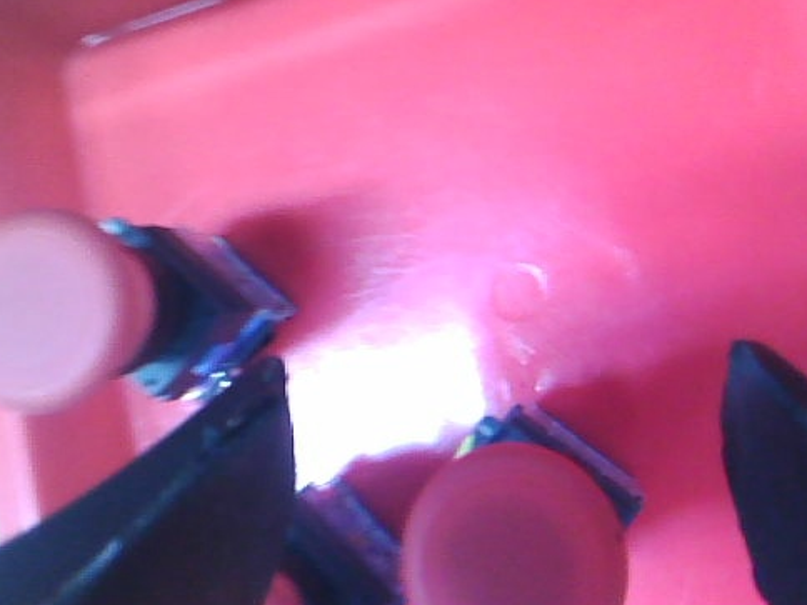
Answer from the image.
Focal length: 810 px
From the wrist camera view, how far is the red cap seen at column 64, row 299 from the fingertips? Round it. approx. 4 inches
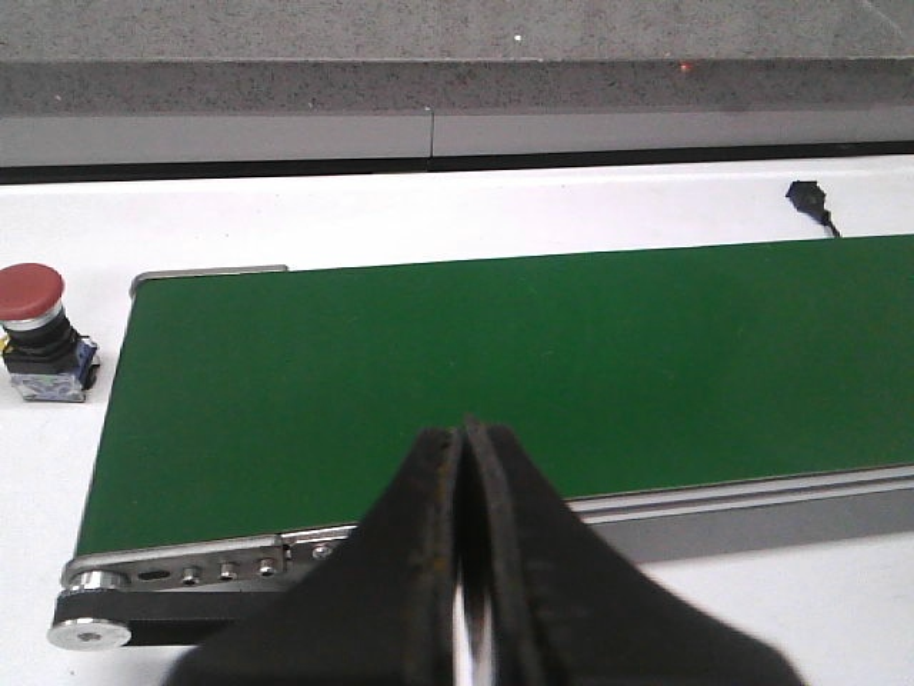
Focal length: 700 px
From the wrist camera view, how far is the red button from the fingertips? Round it. approx. 13 inches
